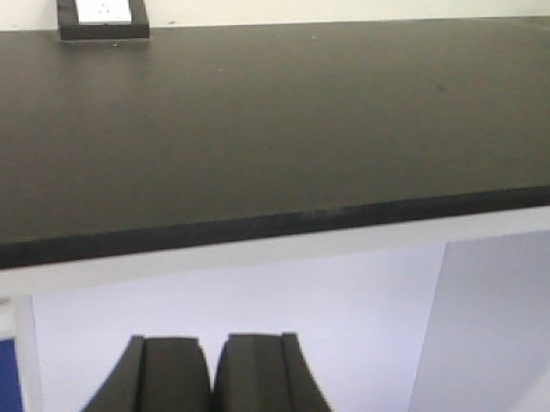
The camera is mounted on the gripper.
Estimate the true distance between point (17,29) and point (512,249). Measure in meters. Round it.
approx. 0.86 meters

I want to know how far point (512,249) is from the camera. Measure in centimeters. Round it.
approx. 98 centimeters

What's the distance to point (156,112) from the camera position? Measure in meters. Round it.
approx. 0.74 meters

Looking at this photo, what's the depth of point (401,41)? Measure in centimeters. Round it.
approx. 115 centimeters

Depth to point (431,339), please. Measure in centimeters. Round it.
approx. 122 centimeters

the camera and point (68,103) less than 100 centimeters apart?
yes

